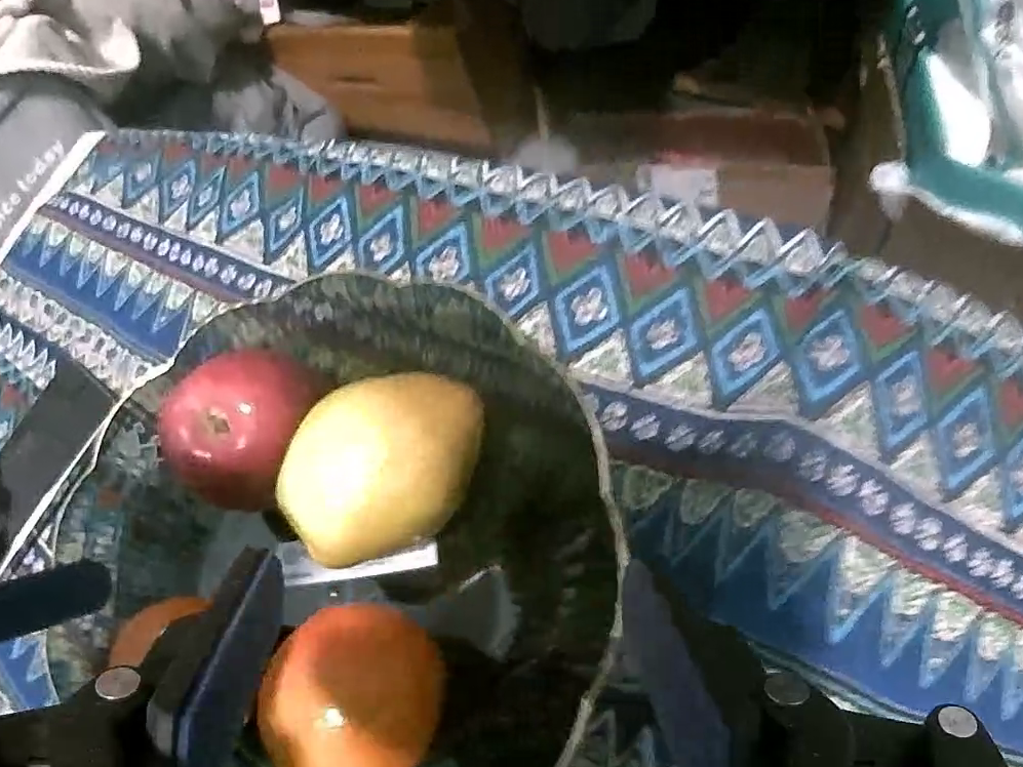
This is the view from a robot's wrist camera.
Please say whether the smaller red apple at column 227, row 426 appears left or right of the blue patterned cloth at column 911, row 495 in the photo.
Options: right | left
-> left
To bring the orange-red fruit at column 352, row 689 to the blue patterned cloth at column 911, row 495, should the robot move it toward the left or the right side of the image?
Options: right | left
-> right
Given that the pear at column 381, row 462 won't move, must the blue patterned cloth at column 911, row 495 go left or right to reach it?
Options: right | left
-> left
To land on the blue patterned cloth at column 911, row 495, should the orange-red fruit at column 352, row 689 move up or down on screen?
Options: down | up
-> up
